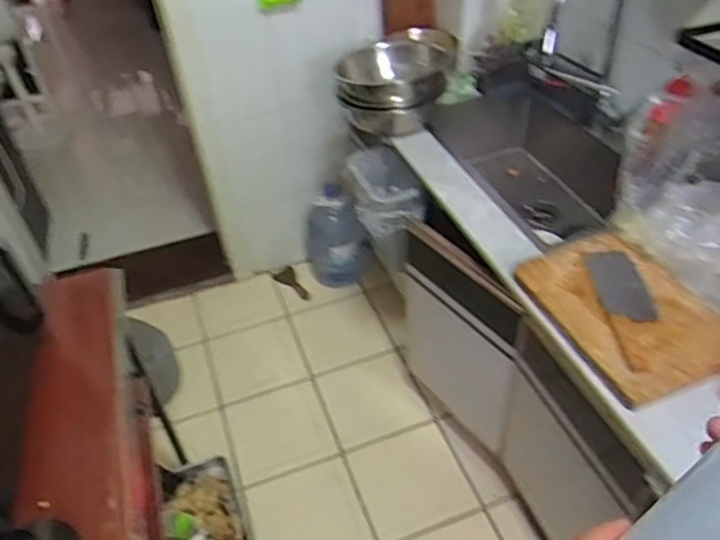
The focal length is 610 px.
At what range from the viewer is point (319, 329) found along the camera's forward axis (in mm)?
2154

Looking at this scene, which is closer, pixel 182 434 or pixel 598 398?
pixel 598 398

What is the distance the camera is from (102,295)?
1.17 meters

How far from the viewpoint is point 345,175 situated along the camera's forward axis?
1.62 m

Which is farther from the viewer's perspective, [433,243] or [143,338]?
[143,338]

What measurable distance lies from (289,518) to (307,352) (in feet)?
2.08

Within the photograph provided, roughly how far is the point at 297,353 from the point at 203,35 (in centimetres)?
100.9

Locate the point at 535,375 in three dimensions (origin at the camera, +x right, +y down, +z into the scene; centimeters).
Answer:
(36.0, 21.7, 125.5)

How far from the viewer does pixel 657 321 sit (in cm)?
104.5

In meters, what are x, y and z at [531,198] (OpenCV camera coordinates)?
(0.482, -0.201, 1.724)

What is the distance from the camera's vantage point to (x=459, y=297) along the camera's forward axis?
1.40 metres

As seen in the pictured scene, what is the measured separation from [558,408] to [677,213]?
0.43 metres

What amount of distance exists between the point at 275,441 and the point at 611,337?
3.976 ft

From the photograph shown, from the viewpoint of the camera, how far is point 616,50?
5.086 feet

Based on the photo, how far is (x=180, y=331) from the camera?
206.7 centimetres

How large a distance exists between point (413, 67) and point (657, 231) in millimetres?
763

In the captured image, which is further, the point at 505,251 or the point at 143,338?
the point at 143,338

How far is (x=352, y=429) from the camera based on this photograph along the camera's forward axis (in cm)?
181.2

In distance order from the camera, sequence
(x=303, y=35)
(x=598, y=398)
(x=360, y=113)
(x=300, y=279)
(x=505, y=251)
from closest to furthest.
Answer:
(x=598, y=398) < (x=505, y=251) < (x=360, y=113) < (x=303, y=35) < (x=300, y=279)

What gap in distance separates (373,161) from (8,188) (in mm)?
1280

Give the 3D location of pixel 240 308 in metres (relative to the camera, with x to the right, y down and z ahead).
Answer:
(-0.420, 0.135, 2.159)

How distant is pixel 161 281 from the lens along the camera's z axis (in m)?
2.22

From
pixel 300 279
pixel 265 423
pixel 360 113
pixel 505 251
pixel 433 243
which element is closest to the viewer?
pixel 505 251
